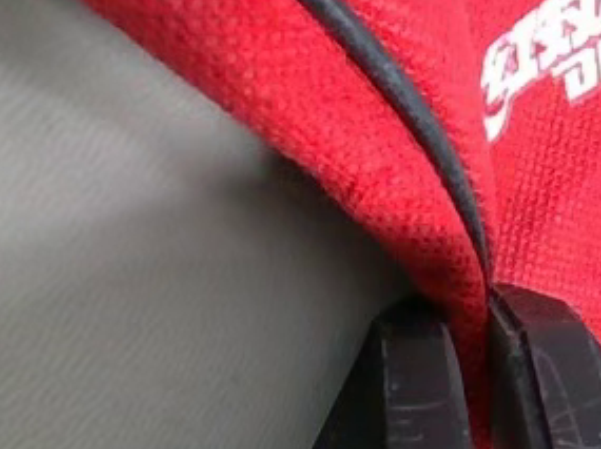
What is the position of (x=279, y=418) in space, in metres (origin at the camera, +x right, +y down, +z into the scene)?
(-0.002, 0.021, 0.091)

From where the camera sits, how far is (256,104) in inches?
2.97

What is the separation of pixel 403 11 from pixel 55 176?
0.04m

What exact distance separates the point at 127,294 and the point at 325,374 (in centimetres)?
2.5

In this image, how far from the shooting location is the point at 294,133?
0.08m

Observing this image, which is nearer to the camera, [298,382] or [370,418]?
[370,418]

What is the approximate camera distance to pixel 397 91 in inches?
2.96

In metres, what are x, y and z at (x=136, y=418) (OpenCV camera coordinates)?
(-0.016, 0.019, 0.082)

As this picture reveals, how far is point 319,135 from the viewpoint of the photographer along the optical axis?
77 millimetres

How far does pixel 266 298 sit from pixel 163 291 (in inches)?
0.44

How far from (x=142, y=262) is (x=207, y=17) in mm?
25

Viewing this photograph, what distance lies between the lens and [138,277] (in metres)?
0.08

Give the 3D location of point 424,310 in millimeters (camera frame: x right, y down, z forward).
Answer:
(13, 9, 85)

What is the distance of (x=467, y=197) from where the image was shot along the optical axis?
0.08 meters

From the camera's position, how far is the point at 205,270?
0.08m

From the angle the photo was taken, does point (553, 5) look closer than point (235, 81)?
No

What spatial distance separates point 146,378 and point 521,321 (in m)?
0.04

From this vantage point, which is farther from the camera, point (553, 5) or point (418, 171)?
point (553, 5)

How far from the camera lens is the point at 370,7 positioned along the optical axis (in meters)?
0.07

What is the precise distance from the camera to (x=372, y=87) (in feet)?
0.24
